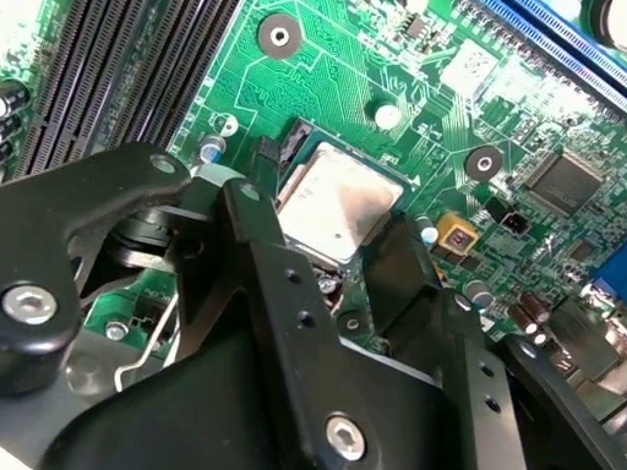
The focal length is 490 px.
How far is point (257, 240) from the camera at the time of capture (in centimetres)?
9.5

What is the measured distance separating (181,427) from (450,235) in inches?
4.72

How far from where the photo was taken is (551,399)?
0.343 feet

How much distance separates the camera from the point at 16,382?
5.9 cm

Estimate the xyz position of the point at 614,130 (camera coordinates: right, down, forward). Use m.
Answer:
(0.094, -0.033, 0.153)

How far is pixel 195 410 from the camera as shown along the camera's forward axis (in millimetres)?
64

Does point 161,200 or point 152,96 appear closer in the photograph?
point 161,200

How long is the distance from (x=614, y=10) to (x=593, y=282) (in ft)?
0.318

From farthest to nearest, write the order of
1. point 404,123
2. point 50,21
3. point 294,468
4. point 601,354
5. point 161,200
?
1. point 601,354
2. point 404,123
3. point 50,21
4. point 161,200
5. point 294,468

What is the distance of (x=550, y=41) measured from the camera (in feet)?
0.416

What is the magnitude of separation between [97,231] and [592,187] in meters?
0.152

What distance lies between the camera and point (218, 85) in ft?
0.443

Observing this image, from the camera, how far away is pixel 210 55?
12.5 centimetres

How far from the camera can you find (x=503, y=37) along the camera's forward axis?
13.5 centimetres

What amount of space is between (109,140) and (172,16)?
0.039 m

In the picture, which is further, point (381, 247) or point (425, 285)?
point (381, 247)

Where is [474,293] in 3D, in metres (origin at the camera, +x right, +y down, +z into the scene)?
(0.057, 0.021, 0.174)

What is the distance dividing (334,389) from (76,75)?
0.107 m

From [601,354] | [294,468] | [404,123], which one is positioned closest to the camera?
[294,468]

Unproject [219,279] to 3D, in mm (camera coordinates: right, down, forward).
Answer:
(-19, 9, 99)

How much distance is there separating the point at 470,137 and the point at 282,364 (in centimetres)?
10.7

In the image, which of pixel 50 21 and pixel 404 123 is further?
pixel 404 123

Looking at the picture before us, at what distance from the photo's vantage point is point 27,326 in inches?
2.31
